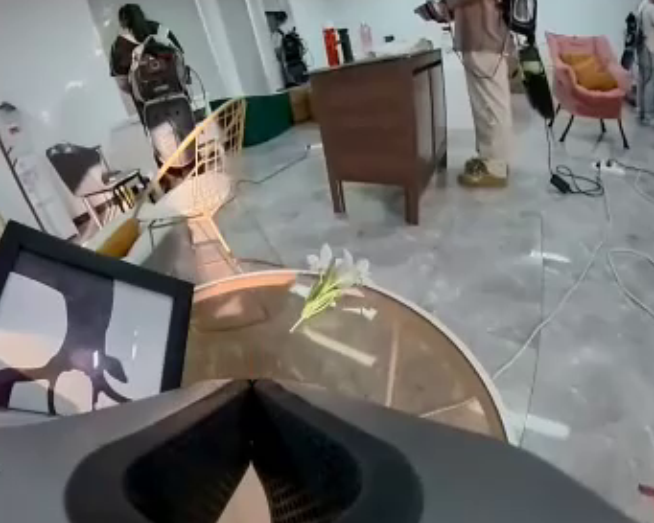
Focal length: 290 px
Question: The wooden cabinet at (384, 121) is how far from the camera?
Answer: 116.1 cm

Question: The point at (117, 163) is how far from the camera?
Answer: 236.0 cm

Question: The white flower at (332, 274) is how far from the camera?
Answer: 43.1 cm

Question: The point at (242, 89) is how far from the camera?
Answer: 357.4 cm

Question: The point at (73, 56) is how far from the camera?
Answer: 168.6 cm

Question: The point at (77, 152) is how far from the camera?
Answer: 128.0 cm

